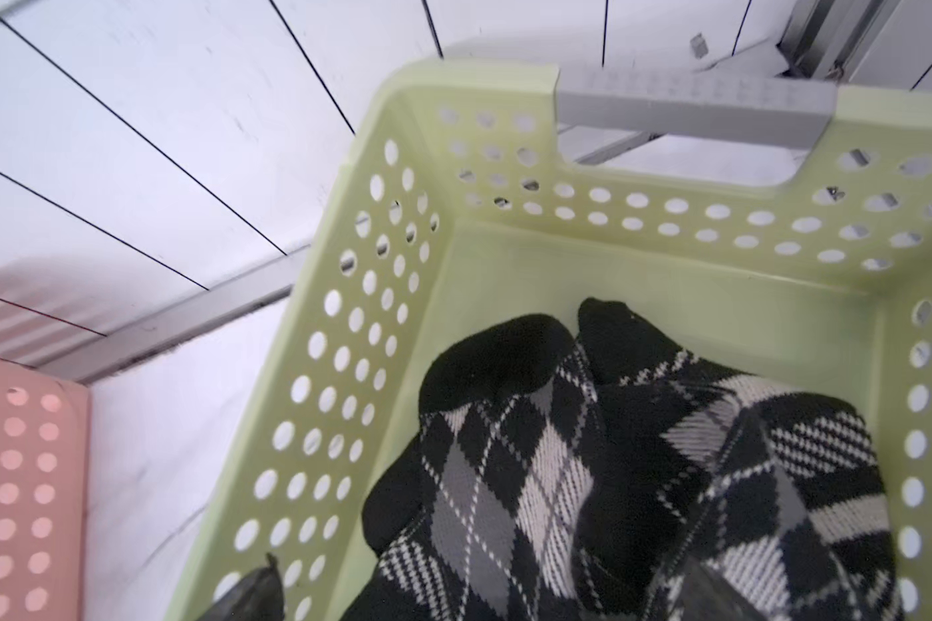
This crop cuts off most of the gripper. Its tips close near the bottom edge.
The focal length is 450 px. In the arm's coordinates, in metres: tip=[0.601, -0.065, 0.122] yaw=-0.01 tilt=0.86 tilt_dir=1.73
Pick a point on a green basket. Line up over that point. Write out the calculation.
Green basket: pixel (917, 281)
Where the gripper would land: (512, 572)
Offset right in the image ≈ 0.143 m
Offset up in the image ≈ 0.087 m
Image right, in the arm's axes = (cos(yaw), sin(yaw)) = (cos(-0.01), sin(-0.01)) = (1.000, -0.010)
Image up, in the arm's axes = (-sin(yaw), cos(yaw)) = (0.010, 1.000)
Move = offset right × image right + offset up × image up = 0.143 × (1.000, -0.010) + 0.087 × (0.010, 1.000) = (0.144, 0.086) m
New position = tip + move = (0.601, -0.065) + (0.144, 0.086) = (0.745, 0.021) m
Length of the move = √(0.144² + 0.086²) = 0.168 m
Already lined up (within 0.02 m)? 0.168 ≥ 0.02, so no
